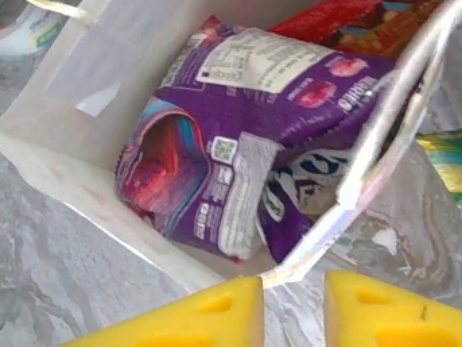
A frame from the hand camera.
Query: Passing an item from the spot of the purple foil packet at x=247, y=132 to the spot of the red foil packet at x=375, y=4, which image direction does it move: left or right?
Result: right
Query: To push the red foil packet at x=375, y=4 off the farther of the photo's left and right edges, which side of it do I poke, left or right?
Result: right
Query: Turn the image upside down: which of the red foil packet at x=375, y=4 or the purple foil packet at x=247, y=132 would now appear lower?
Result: the red foil packet
